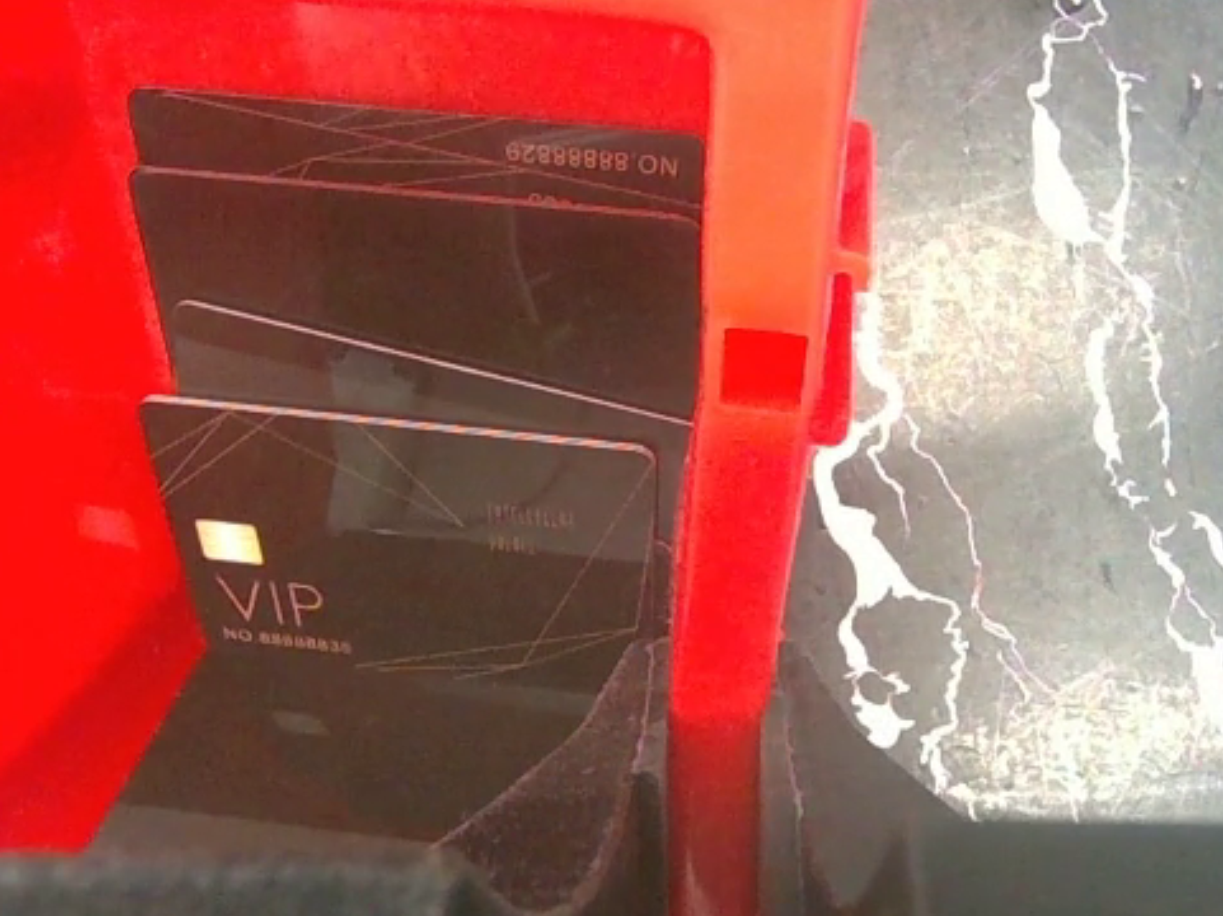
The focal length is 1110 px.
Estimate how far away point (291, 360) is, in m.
0.167
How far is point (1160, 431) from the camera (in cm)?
21.2
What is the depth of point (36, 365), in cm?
15.3
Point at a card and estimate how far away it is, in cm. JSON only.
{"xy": [415, 555], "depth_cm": 18.0}
